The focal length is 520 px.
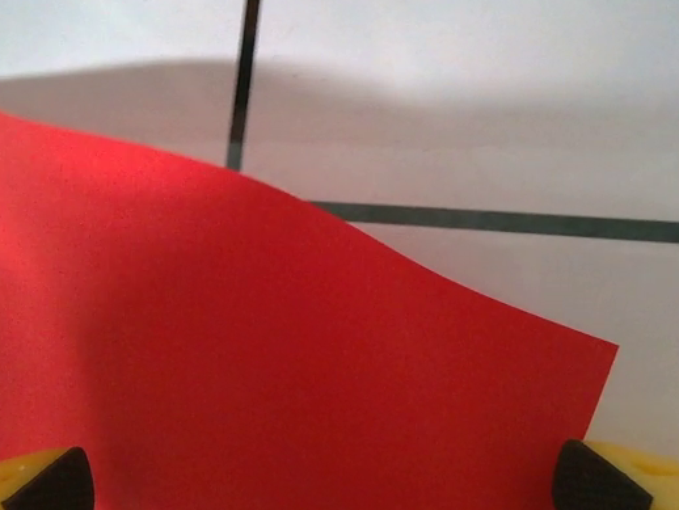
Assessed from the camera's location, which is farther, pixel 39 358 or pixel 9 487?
pixel 39 358

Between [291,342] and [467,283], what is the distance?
37 mm

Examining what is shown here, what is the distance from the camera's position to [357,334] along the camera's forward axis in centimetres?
10.5

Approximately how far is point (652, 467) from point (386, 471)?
0.045 meters

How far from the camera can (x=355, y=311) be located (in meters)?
0.105

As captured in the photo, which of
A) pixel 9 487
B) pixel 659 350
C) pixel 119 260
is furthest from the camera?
pixel 119 260

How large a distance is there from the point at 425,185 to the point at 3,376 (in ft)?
0.362

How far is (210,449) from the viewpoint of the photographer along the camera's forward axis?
0.353 feet

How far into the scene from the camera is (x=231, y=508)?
10.5cm

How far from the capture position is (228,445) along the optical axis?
107mm

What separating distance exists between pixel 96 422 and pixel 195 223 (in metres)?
0.052

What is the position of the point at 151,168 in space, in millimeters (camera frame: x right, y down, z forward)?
(-44, -20, 118)

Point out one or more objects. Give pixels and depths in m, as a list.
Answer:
- paper (247, 395): 0.107 m

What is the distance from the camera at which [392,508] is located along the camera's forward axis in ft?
0.326

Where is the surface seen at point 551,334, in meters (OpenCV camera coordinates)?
(0.039, 0.015, 0.098)

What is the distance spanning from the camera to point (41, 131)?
0.416 feet

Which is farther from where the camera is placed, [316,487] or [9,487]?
[316,487]

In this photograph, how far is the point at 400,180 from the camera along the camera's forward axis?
10.7cm
